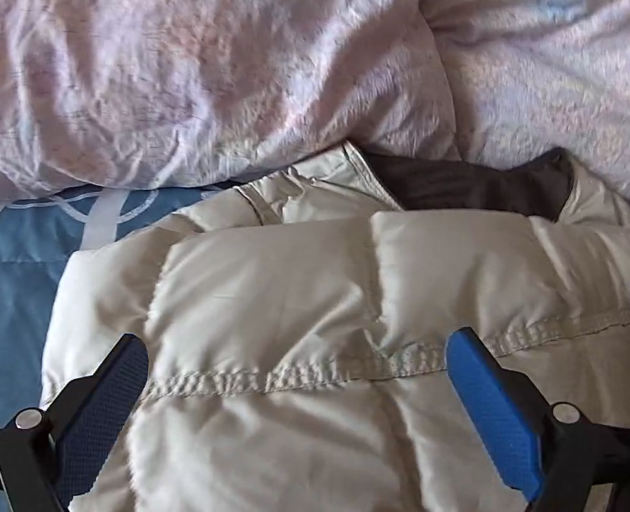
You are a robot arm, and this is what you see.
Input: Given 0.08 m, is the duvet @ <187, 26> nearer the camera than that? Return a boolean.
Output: false
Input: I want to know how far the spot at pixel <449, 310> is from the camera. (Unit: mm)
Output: About 155 mm.
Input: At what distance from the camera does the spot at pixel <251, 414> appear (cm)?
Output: 13.4 cm, roughly.
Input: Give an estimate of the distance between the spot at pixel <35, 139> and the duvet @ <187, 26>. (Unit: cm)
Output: 14.0 cm
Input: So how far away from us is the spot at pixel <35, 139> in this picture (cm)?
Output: That's 22.0 cm.
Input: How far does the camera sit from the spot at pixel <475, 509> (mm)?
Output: Maybe 110 mm.
